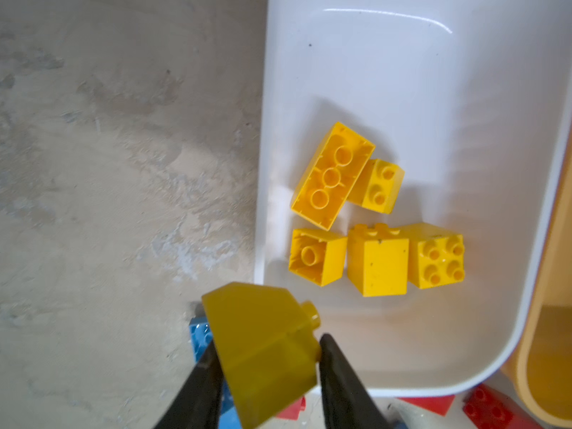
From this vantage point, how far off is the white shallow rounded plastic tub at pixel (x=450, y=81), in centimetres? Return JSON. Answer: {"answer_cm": 17.9}
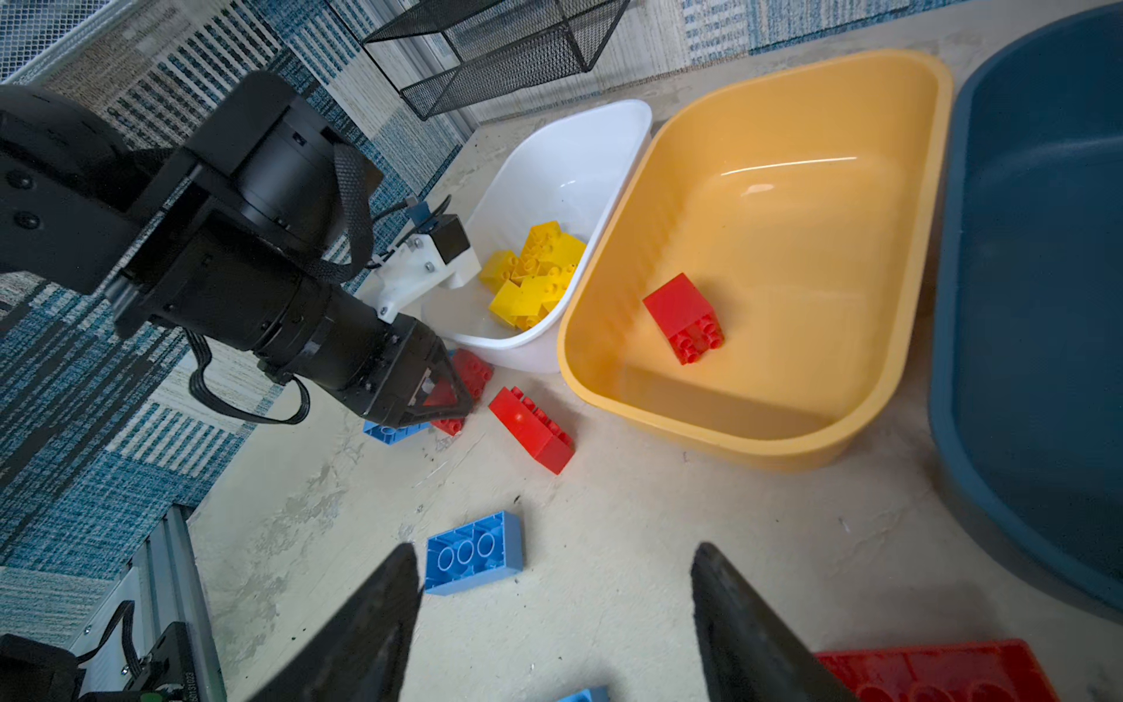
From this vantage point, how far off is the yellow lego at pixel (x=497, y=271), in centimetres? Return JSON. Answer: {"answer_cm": 37.9}
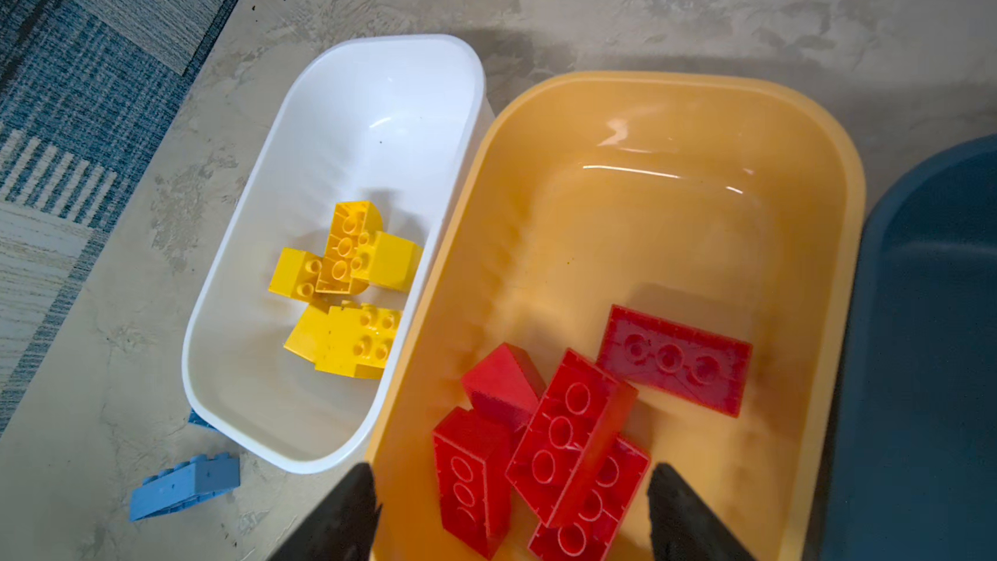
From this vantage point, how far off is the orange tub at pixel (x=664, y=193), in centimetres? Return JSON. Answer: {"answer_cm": 23.1}
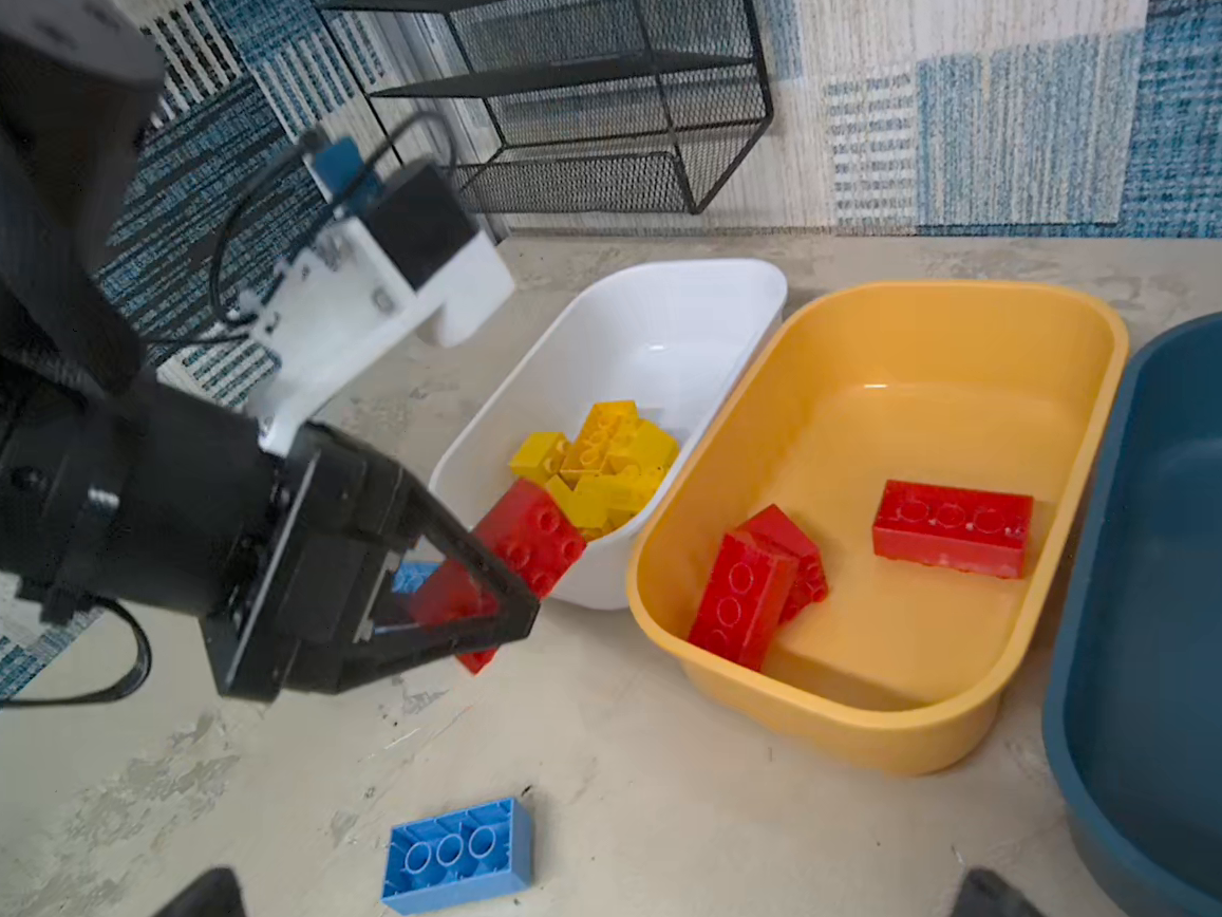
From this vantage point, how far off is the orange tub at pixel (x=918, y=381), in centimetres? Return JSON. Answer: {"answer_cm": 41.6}
